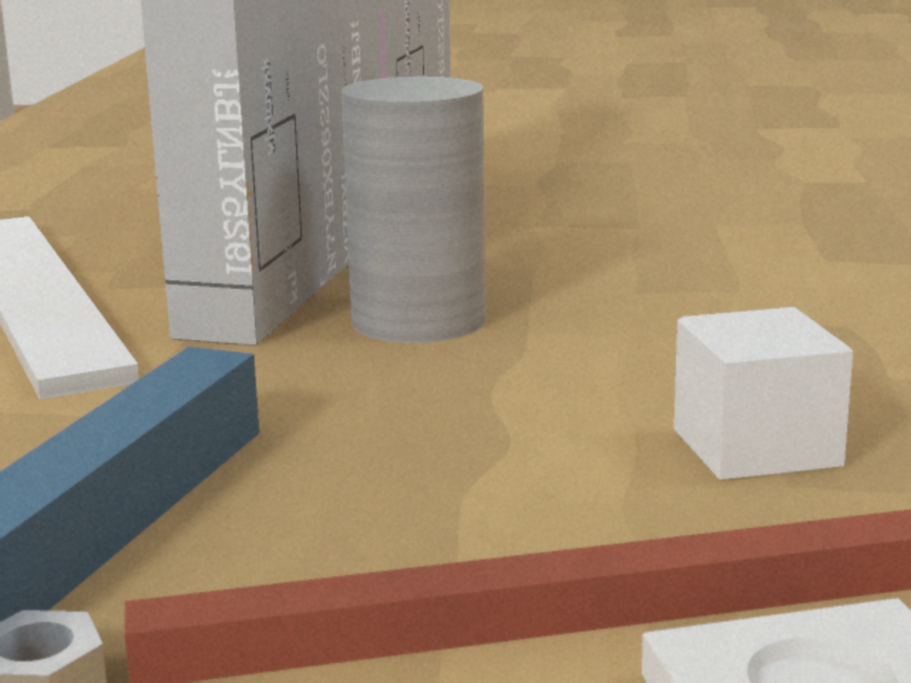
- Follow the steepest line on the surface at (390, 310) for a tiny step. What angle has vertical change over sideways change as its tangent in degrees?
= 90
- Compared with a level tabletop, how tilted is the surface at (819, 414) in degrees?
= 90
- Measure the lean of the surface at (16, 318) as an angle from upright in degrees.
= 90
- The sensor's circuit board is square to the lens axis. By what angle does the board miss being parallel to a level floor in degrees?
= 70
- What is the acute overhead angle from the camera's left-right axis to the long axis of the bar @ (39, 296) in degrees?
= 66
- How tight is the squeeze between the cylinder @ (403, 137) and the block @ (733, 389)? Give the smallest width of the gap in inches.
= 3
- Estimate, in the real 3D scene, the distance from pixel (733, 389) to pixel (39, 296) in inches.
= 8
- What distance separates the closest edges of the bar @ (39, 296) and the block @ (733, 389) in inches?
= 5
